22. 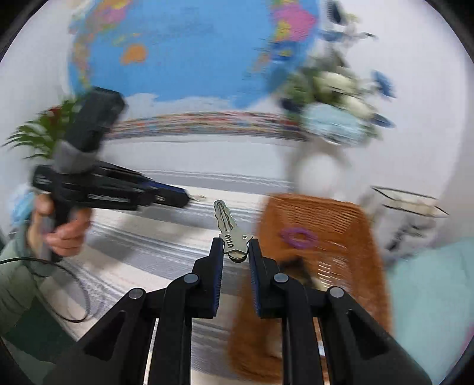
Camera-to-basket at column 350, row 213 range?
Around 28.9 cm.
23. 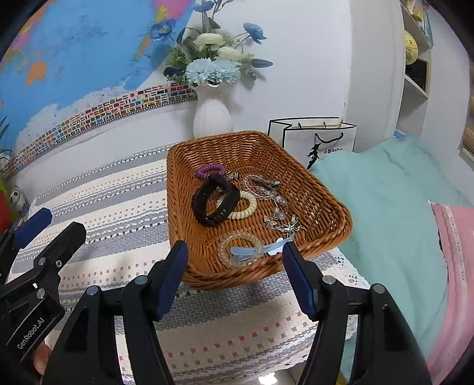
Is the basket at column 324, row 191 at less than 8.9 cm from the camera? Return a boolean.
False
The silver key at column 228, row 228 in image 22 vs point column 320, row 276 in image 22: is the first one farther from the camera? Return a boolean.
False
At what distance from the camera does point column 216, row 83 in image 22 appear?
It's 35.4 cm away.
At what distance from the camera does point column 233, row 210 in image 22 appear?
It's 39.1 cm away.
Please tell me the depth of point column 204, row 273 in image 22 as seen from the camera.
I'd estimate 8.5 cm.
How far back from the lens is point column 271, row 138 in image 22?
It's about 41.1 cm away.
